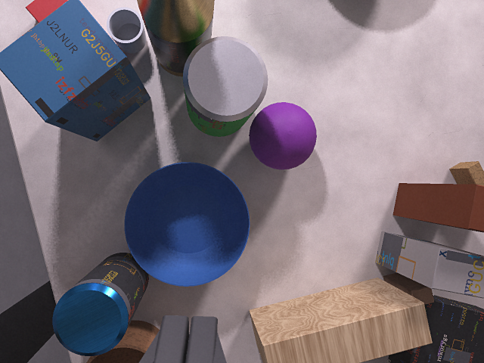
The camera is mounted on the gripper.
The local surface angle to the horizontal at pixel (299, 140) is 22°.
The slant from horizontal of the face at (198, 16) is 66°.
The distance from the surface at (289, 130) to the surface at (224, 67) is 9.3 centimeters.
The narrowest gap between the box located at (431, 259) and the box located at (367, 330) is 1.6 centimeters.
